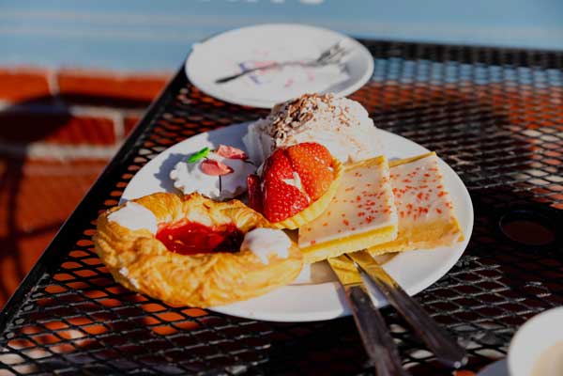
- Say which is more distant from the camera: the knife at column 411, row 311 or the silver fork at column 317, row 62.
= silver fork
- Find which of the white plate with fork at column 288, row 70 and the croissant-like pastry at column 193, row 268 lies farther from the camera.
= white plate with fork
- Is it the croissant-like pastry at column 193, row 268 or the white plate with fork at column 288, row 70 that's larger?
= white plate with fork
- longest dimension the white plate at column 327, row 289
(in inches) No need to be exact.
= 9
